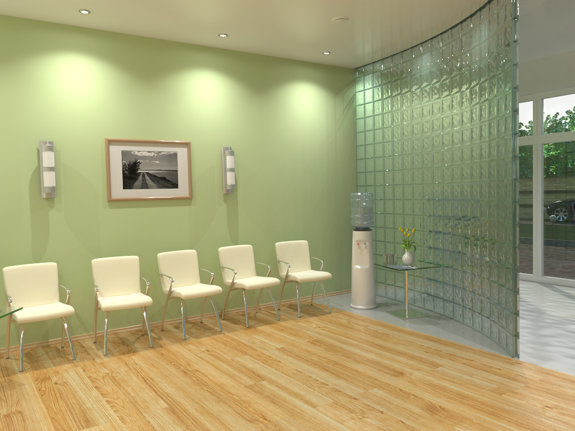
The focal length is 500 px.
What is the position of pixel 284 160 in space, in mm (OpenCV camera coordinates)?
(-34, -754, 6790)

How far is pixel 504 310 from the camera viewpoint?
4.67 meters

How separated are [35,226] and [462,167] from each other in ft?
15.1

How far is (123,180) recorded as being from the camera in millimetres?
5589

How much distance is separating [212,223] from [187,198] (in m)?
0.45

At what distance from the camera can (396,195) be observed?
22.3 ft

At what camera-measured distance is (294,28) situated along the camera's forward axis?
5524mm

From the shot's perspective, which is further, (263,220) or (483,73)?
(263,220)

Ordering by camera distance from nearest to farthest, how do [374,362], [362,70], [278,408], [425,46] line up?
[278,408], [374,362], [425,46], [362,70]

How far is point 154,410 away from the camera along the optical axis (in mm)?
3561

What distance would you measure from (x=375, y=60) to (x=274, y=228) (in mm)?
2748

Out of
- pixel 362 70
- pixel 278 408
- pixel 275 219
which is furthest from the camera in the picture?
pixel 362 70

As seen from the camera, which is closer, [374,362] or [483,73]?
[374,362]

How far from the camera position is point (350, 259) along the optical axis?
7.49m

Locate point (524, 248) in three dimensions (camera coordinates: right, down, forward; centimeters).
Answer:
(388, 55, 815)

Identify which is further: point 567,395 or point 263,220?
point 263,220

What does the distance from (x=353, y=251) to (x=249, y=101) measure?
237 cm

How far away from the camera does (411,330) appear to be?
17.7ft

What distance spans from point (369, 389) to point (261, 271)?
9.89 feet

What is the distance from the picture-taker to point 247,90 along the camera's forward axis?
21.1 ft

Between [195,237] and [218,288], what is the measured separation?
34.5 inches

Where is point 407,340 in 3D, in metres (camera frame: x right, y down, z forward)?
(1.22, 1.27, 5.05)

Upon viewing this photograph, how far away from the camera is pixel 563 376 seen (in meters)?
4.00
